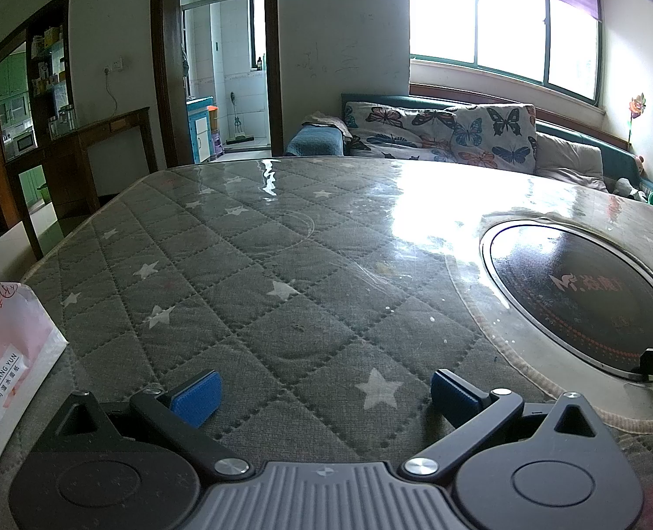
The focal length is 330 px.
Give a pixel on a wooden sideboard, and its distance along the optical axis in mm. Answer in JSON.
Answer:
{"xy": [84, 162], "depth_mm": 1333}

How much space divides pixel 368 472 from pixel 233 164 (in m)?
0.534

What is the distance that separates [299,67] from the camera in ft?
5.605

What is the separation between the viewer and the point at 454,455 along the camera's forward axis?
0.061m

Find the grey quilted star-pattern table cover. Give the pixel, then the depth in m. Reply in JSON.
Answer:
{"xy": [255, 293], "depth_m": 0.220}

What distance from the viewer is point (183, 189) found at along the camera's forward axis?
1.405 ft

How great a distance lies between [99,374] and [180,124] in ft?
7.626

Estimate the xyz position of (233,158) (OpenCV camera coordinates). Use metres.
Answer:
(-0.985, -1.161, 3.267)

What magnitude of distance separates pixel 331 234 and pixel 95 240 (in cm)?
27.6

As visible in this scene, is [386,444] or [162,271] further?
[162,271]

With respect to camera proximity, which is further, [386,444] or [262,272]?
[262,272]

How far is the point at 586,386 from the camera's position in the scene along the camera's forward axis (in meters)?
0.142

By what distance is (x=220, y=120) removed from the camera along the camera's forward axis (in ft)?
12.250

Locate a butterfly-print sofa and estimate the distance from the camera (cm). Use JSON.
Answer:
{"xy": [447, 131], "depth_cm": 159.1}

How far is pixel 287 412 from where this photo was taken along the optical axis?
0.142 m

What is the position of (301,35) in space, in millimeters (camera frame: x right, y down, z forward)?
(-146, -1387, 1592)

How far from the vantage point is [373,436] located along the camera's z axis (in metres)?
0.130

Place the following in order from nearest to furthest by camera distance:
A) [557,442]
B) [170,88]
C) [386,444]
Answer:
[557,442]
[386,444]
[170,88]

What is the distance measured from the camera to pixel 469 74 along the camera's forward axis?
2060 millimetres

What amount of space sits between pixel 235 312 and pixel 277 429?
9.0 centimetres
